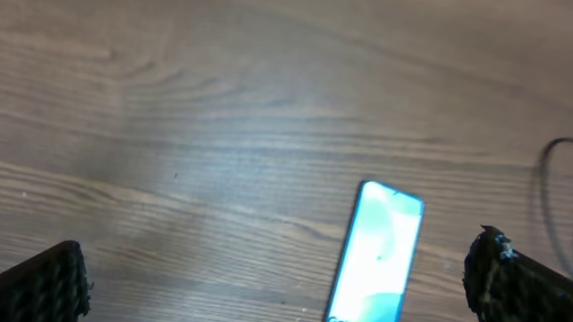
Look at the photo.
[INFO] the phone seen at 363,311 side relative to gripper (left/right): Right
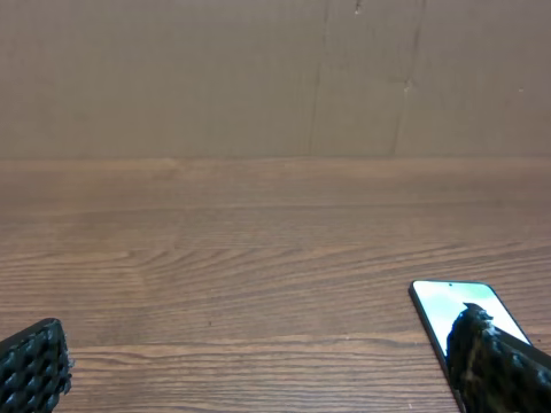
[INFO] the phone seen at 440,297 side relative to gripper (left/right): Right
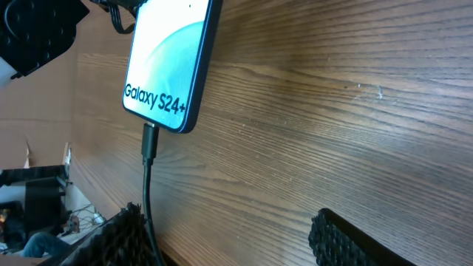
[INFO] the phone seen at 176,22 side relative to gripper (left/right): Left
